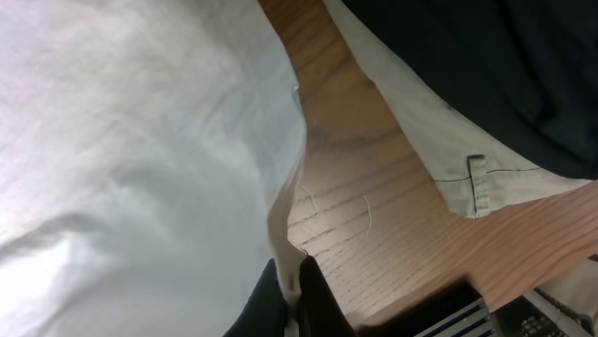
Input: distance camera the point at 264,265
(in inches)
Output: roughly 8.8 inches
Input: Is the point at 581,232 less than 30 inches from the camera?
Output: yep
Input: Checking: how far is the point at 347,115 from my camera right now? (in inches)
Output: roughly 8.2 inches
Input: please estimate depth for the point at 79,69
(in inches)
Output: roughly 6.5 inches
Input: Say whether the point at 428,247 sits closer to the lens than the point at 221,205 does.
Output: nope
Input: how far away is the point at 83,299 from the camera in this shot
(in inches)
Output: roughly 8.4 inches
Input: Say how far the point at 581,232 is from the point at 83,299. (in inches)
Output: roughly 16.5 inches
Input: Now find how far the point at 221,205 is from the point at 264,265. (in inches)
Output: roughly 2.2 inches
